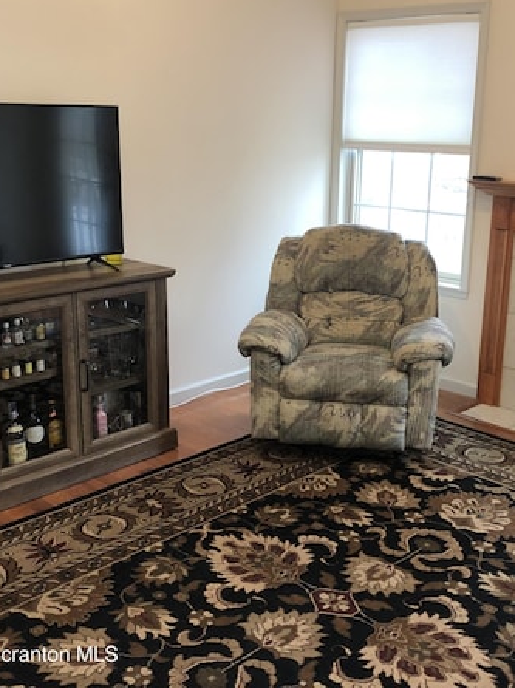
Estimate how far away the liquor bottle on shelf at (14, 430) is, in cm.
311.7
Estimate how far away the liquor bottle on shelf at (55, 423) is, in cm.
326.4
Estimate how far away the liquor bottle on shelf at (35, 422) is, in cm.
320.3
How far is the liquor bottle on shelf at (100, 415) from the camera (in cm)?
343.6
